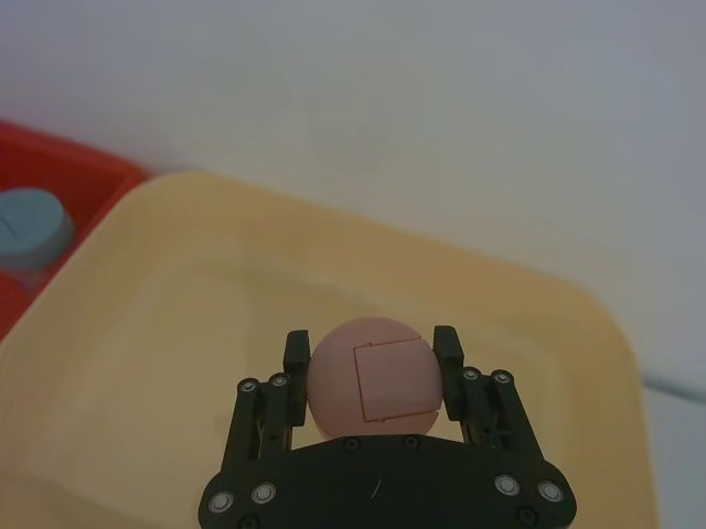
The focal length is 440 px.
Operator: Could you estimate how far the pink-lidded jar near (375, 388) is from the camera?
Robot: Approximately 6.1 inches.
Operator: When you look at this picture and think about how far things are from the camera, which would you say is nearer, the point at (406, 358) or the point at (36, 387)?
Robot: The point at (406, 358) sits closer.
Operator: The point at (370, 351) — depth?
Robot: Somewhere near 6.3 inches.
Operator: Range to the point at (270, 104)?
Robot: 10.2 inches or so.
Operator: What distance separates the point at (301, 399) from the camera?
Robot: 5.9 inches.
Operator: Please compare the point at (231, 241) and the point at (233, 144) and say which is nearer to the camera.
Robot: the point at (233, 144)
